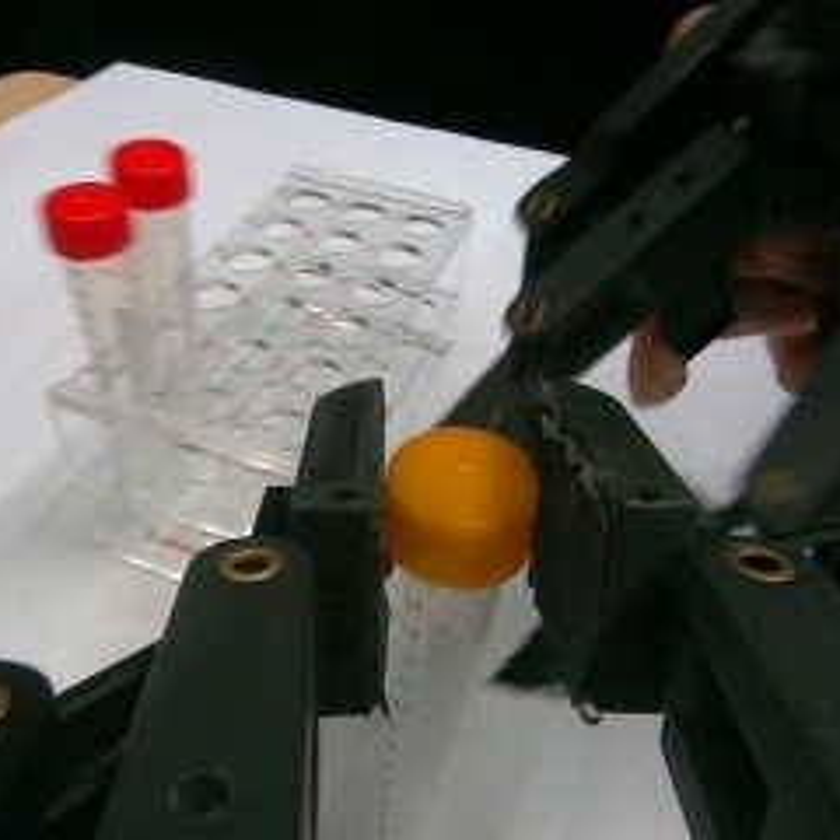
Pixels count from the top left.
Q1. how far away is the red cap at x=148, y=162 from the camera in this shot
(Unit: centimeters)
A1. roughly 19.5 centimetres

Q2. Please work out how wide the red cap at x=148, y=162 is. (Unit: centimeters)
A2. roughly 1.8 centimetres

